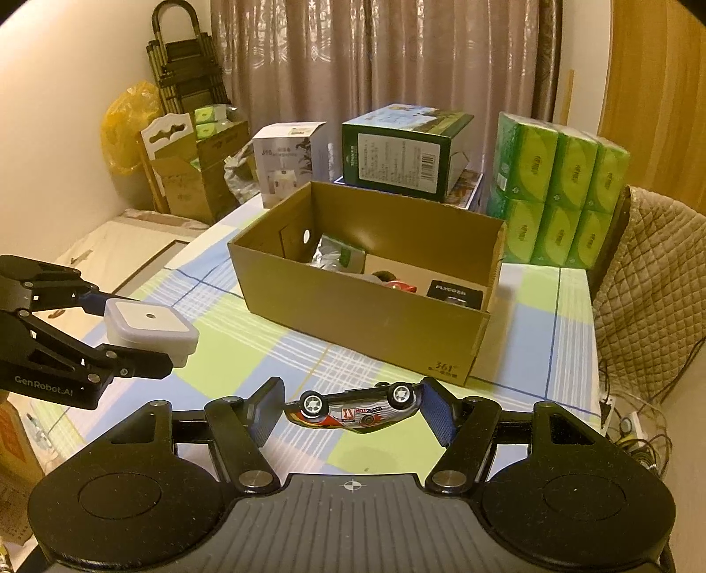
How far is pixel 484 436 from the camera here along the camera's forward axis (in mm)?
72

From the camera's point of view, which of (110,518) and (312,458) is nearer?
(110,518)

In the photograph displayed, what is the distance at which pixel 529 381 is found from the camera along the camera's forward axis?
38.4 cm

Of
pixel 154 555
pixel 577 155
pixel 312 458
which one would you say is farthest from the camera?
pixel 577 155

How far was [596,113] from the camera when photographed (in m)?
0.458

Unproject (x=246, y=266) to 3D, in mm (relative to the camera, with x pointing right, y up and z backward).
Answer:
(-139, 52, -418)

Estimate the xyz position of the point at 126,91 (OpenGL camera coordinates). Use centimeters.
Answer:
(-114.0, 108.0, -110.8)

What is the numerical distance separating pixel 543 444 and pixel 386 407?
7.0 cm

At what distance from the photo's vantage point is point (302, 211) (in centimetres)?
53.5

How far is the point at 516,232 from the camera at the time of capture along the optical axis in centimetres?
52.6

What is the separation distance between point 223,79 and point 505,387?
220.0 centimetres

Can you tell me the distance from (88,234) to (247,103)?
3.915 ft

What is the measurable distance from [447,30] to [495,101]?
0.396 metres

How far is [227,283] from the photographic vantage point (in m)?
0.549

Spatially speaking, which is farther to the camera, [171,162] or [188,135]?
[188,135]

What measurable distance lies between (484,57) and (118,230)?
1866 millimetres

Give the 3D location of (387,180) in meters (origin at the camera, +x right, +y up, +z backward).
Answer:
(0.064, 0.227, -0.568)

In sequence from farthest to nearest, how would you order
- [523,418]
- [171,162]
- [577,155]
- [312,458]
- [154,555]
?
1. [171,162]
2. [577,155]
3. [312,458]
4. [523,418]
5. [154,555]

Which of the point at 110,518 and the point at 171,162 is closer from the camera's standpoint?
the point at 110,518

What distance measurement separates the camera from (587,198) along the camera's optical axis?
45.6cm

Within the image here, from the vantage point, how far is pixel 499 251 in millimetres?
378

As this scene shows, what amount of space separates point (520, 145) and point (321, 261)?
1.227ft

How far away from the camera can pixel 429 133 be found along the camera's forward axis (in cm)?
47.5
